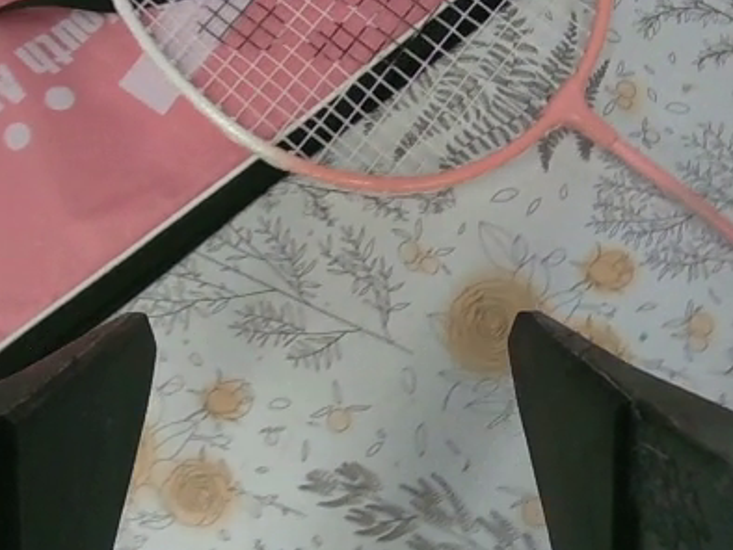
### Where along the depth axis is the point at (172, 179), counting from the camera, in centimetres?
It's 30.1 centimetres away.

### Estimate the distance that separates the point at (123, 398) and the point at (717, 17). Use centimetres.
Roughly 32.6 centimetres.

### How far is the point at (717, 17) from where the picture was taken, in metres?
Roughly 0.338 metres.

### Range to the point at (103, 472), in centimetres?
11.8 centimetres, roughly.

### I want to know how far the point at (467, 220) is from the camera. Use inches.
Roughly 12.6 inches from the viewpoint.

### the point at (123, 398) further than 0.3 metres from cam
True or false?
false

